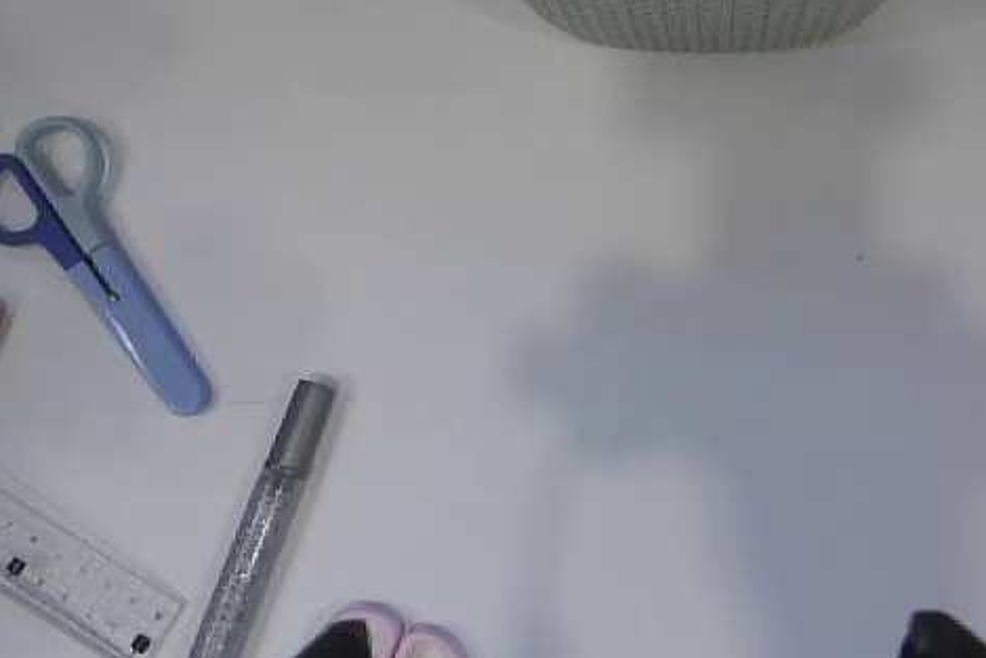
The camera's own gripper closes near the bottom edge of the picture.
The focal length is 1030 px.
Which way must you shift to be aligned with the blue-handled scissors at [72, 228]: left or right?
The blue-handled scissors at [72, 228]? left.
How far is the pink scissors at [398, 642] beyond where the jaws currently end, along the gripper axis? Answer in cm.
Looks like 18.8cm.
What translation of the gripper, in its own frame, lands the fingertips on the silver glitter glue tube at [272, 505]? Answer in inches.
The gripper should go 4.6in left, 3.7in down and 8.2in forward.
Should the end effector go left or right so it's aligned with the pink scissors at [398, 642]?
Left for the pink scissors at [398, 642].
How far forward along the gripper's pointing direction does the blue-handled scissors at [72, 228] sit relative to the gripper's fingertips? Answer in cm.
27.1cm or so.
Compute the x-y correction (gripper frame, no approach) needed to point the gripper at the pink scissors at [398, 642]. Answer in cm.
Aligning the claw with the pink scissors at [398, 642] in the gripper frame takes 7.4cm left and 13.5cm down.
